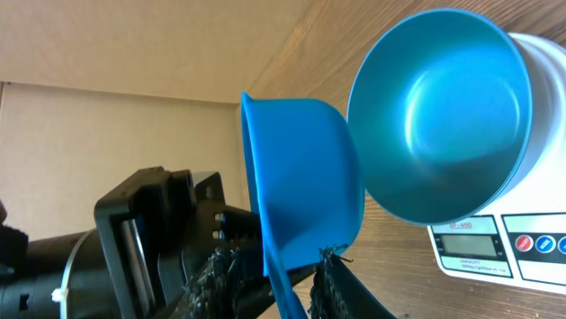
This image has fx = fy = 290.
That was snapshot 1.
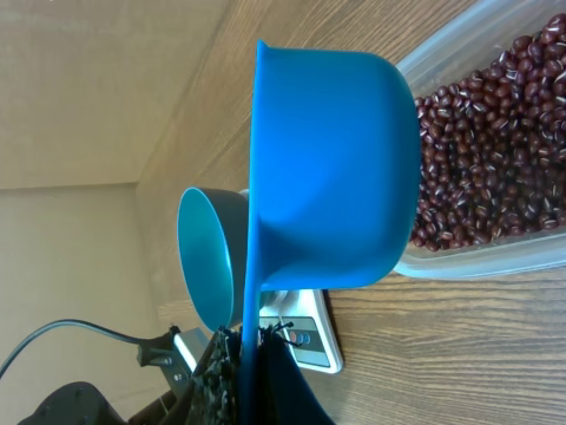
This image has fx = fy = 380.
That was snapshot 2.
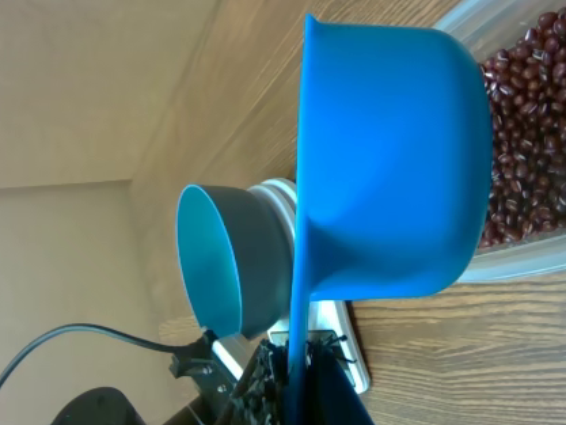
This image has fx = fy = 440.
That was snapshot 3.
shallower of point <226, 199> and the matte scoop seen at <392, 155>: The matte scoop seen at <392, 155>.
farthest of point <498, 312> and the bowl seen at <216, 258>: The bowl seen at <216, 258>.
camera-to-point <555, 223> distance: 19.5 cm.
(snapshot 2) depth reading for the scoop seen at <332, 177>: 8.9 cm.
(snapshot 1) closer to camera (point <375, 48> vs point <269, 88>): Point <375, 48>.
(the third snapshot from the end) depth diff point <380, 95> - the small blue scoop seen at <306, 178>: 19.5 cm.
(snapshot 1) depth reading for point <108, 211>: 10.4 cm.
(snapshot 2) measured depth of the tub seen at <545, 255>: 16.4 cm.
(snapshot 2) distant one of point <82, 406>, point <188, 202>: Point <188, 202>.
